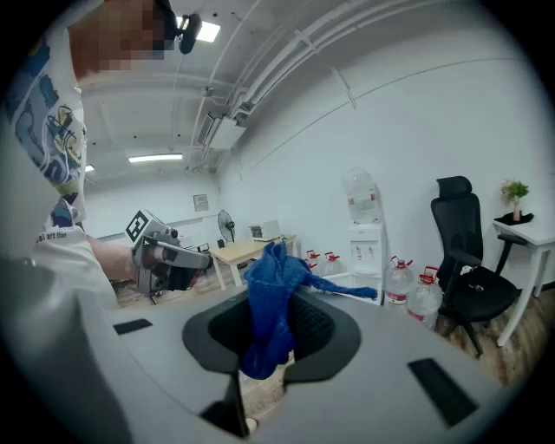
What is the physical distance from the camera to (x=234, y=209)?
361.0 cm

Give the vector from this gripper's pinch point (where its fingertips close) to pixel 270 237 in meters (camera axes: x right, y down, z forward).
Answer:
(-0.084, 0.188, 1.654)

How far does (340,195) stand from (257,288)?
1.542 metres

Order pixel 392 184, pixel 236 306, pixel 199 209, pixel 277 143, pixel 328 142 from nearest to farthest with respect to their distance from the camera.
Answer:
pixel 236 306 → pixel 392 184 → pixel 328 142 → pixel 277 143 → pixel 199 209

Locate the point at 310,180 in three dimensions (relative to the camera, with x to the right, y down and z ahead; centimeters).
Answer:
(43.0, -51.6, 167.7)

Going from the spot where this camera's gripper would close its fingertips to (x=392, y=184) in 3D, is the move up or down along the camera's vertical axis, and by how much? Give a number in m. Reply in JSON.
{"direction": "up", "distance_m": 0.384}

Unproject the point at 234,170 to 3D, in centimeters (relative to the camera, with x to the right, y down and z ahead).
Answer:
(-115.8, -131.9, 329.9)

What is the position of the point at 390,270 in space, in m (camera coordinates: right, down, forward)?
(1.045, 0.478, 0.942)

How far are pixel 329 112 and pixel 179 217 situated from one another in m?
4.518

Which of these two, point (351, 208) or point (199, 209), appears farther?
point (199, 209)

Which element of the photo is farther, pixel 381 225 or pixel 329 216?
pixel 329 216

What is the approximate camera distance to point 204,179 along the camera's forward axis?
4160 millimetres

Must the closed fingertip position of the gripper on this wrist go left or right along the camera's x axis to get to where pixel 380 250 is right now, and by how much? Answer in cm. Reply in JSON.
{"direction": "right", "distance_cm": 87.1}

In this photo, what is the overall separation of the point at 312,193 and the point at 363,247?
3.048 ft

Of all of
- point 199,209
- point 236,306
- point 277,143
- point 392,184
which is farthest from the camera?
point 199,209

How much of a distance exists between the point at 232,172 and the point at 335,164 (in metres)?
2.842

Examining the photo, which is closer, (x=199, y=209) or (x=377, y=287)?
(x=377, y=287)

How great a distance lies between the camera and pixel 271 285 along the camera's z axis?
8.2 centimetres

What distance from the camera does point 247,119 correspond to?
2.277 m

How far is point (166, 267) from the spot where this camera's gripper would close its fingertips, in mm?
220

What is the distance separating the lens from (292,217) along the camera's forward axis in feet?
6.592

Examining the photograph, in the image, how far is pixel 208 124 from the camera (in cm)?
194.7

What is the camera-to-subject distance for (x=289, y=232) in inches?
83.46

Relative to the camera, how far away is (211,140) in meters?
2.418

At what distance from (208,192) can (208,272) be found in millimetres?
2713

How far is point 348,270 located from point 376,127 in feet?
5.252

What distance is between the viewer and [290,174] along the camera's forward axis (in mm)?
1908
